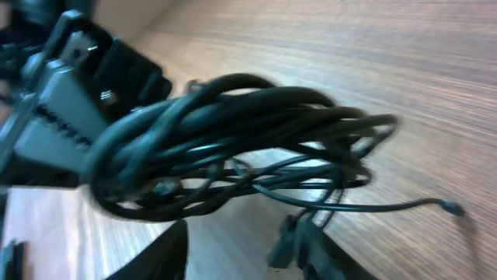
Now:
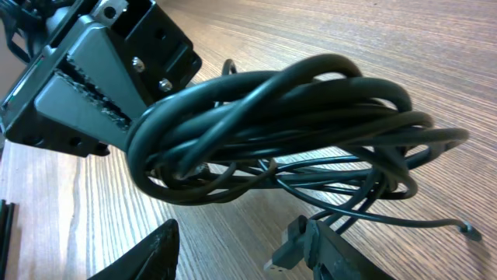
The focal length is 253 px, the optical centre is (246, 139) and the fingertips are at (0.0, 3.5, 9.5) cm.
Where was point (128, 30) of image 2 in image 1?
[96, 67]
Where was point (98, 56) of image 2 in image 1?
[67, 96]
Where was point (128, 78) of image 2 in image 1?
[98, 112]
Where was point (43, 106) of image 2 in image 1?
[23, 150]
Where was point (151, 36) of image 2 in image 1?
[119, 69]
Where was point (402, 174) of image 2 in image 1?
[353, 163]
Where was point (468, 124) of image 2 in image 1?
[442, 104]
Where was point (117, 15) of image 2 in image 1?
[84, 55]
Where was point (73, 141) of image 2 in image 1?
[60, 176]
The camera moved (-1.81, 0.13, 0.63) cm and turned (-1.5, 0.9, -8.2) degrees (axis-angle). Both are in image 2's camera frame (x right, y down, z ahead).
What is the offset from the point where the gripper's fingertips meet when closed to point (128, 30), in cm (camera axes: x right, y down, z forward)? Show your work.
Match in image 1: (96, 67)
Lens distortion: small
With the camera's turn undone = (96, 67) rotated by (1.5, -0.9, 8.2) degrees = (102, 38)
Disparity in x = 102 - 128 = -26 px
Pixels from centre = 102 - 246 = -144 px
Depth = (focal length * move right - pixels from centre * move ahead) / disparity = (253 * (-1.81) - (-144) * 0.63) / (-26) = (-457.93 - (-90.72)) / (-26) = -367.21 / (-26) = 14.1 cm
Right of the camera = (x - centre x) * depth / focal length = (128 - 246) * 14.1 / 253 = -6.6 cm
Down from the camera = (y - centre y) * depth / focal length = (30 - 139) * 14.1 / 253 = -6.1 cm
Offset = (right, down, depth) - fingertips = (-6.6, -6.1, 14.1) - (0.0, 3.5, 9.5) = (-6.6, -9.6, 4.6) cm
Between the fingers? no
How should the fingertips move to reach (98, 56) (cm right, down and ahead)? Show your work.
Match in image 1: (67, 96)
Lens distortion: small
With the camera's turn undone = (67, 96) rotated by (1.5, -0.9, 8.2) degrees = (68, 63)
Disparity in x = 68 - 98 = -30 px
Pixels from centre = 68 - 246 = -178 px
Depth = (focal length * move right - pixels from centre * move ahead) / disparity = (253 * (-1.81) - (-178) * 0.63) / (-30) = (-457.93 - (-112.14)) / (-30) = -345.79 / (-30) = 11.5 cm
Right of the camera = (x - centre x) * depth / focal length = (98 - 246) * 11.5 / 253 = -6.7 cm
Down from the camera = (y - centre y) * depth / focal length = (56 - 139) * 11.5 / 253 = -3.8 cm
Offset = (right, down, depth) - fingertips = (-6.7, -3.8, 11.5) - (0.0, 3.5, 9.5) = (-6.7, -7.3, 2.0) cm
Between the fingers? no
